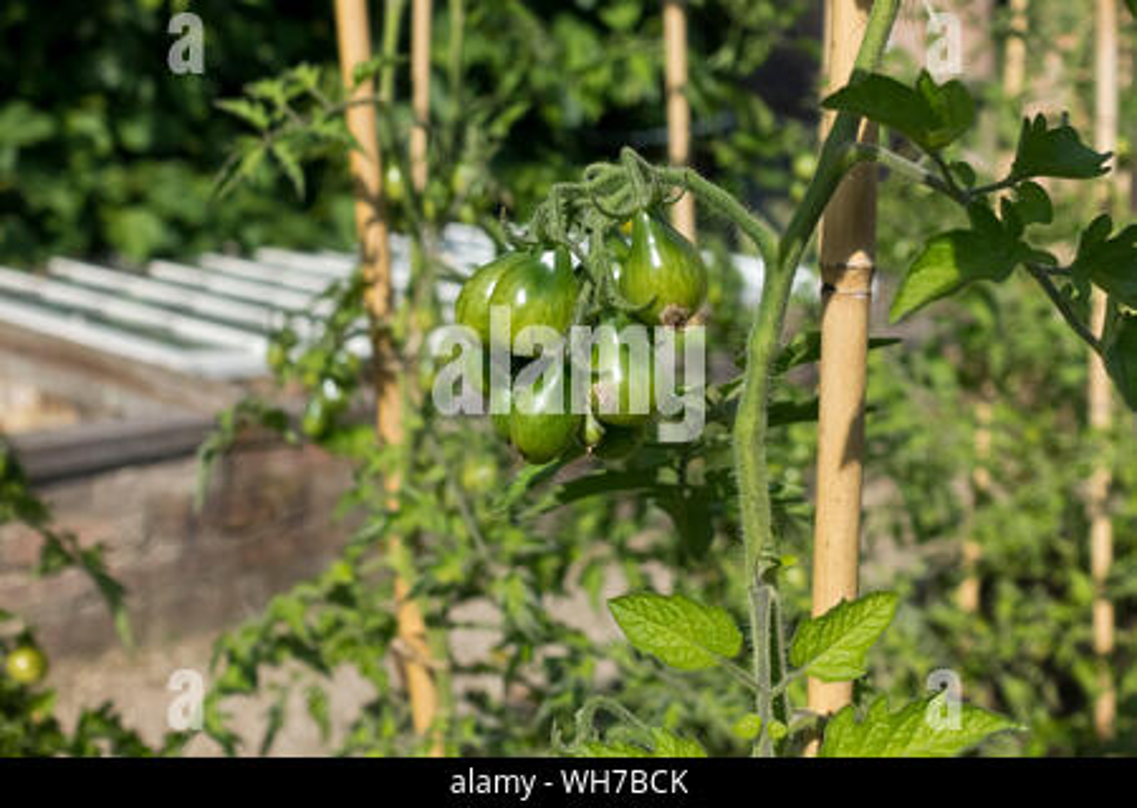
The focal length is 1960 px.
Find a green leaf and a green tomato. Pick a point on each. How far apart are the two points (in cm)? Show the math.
Green leaf: pixel (910, 730), depth ≈ 77.9 cm
Green tomato: pixel (663, 273), depth ≈ 79.2 cm
Offset in the image plane ≈ 20.7 cm
Depth offset = 79.2 - 77.9 = 1.3 cm
Distance = √(offset in the image plane² + depth offset²) = √(20.7² + 1.3²) = 20.7 cm
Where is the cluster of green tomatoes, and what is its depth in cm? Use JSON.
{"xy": [554, 306], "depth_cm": 79.0}
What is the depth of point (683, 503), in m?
1.013
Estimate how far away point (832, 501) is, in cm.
94.0
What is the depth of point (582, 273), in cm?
82.6
